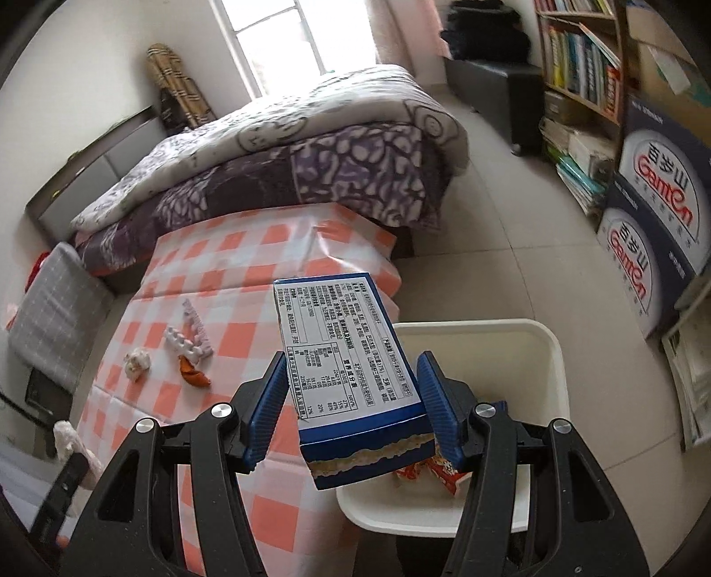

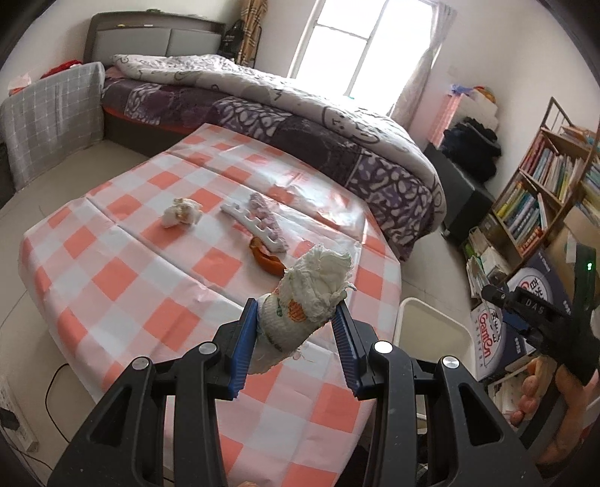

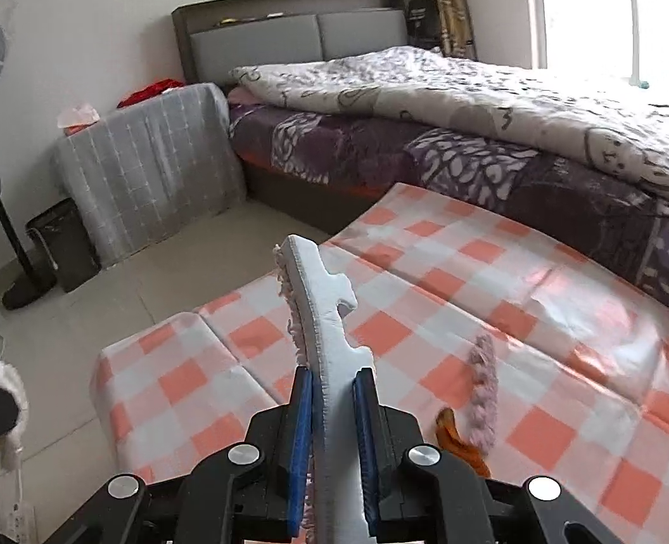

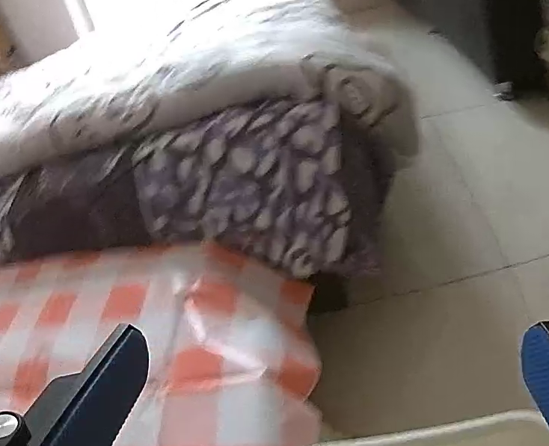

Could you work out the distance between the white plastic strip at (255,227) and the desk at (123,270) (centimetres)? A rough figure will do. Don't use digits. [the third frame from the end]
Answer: Twenty-two centimetres
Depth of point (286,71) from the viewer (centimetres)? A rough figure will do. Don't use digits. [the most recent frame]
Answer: Sixty centimetres
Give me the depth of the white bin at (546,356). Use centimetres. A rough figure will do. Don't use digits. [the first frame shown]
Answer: Twenty-four centimetres
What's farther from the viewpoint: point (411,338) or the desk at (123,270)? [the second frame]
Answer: Point (411,338)
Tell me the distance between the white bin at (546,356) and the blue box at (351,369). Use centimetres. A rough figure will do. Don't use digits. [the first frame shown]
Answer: Twenty-five centimetres
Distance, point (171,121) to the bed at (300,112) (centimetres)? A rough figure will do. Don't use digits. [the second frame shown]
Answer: Fifty centimetres
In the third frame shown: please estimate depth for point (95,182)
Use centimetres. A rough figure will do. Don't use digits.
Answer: One hundred seventeen centimetres
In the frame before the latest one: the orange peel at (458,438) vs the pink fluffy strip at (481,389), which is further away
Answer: The pink fluffy strip
